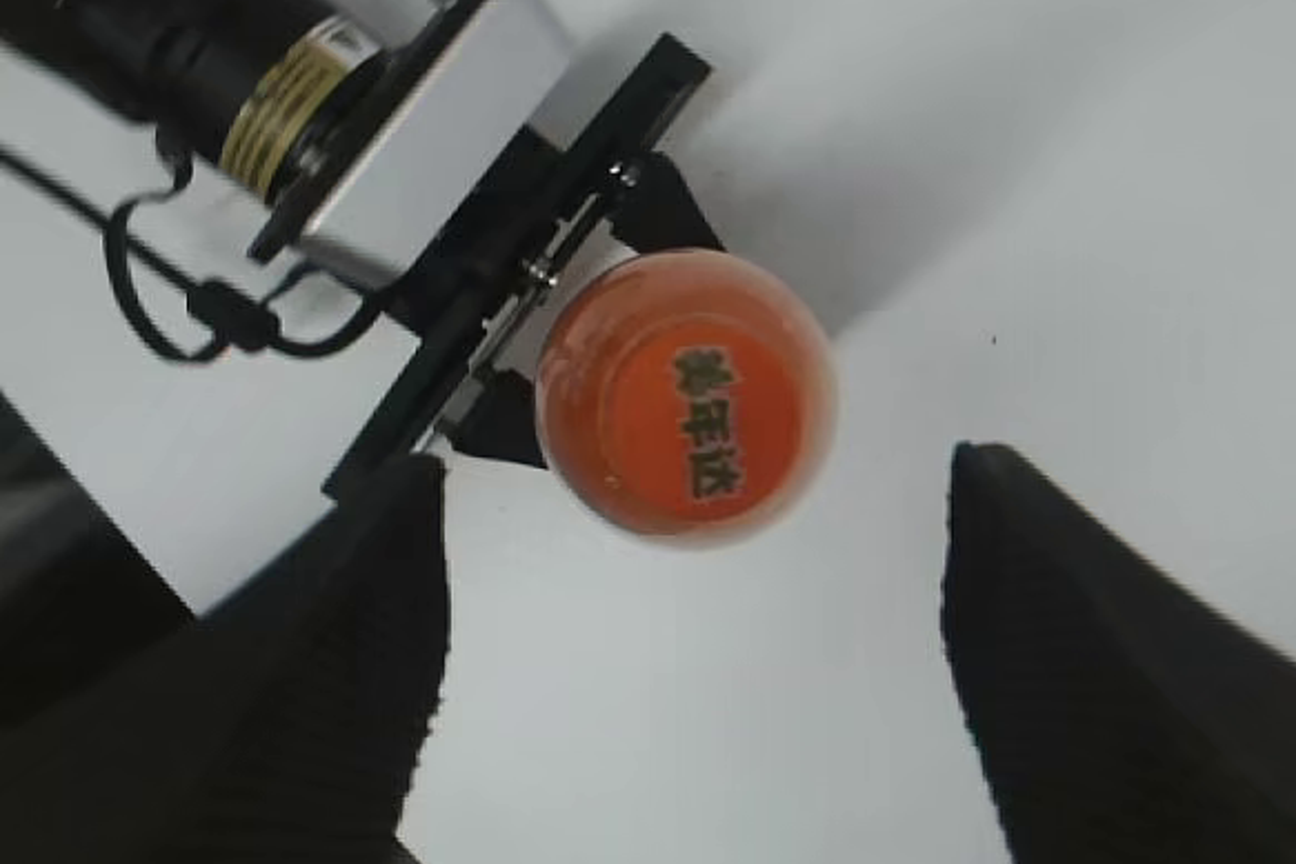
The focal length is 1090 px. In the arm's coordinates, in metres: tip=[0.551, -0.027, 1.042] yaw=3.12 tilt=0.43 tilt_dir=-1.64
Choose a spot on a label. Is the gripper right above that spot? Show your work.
Label: at (294, 89)
Where the gripper would land: (697, 491)
Offset right in the image ≈ -0.098 m
Offset up in the image ≈ 0.082 m
Image right, in the arm's axes = (cos(yaw), sin(yaw)) = (cos(3.12), sin(3.12)) = (-1.000, 0.022)
Image up, in the arm's axes = (-sin(yaw), cos(yaw)) = (-0.022, -1.000)
Move = offset right × image right + offset up × image up = -0.098 × (-1.000, 0.022) + 0.082 × (-0.022, -1.000) = (0.096, -0.084) m
New position = tip + move = (0.551, -0.027) + (0.096, -0.084) = (0.647, -0.111) m
Length of the move = √(0.096² + (-0.084)²) = 0.128 m
Lined up (within 0.02 m)? 0.128 ≥ 0.02, so no
